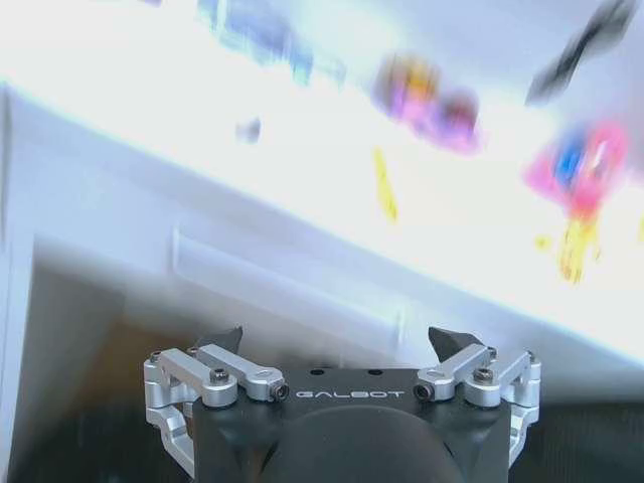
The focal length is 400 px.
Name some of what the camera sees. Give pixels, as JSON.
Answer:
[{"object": "drawer handle", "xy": [281, 283]}]

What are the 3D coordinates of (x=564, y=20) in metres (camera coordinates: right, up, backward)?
(0.385, 0.349, -0.609)

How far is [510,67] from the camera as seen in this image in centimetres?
65.7

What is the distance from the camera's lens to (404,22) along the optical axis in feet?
2.102

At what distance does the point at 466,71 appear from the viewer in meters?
0.670

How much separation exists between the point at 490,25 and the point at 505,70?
0.079 metres

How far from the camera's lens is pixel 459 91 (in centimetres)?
68.6

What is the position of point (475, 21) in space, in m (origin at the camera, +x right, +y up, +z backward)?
(0.254, 0.357, -0.626)

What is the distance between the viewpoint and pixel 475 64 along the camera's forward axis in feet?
2.175

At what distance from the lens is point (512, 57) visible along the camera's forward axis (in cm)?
64.8

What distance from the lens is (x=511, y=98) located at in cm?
68.2

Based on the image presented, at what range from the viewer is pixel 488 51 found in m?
0.649
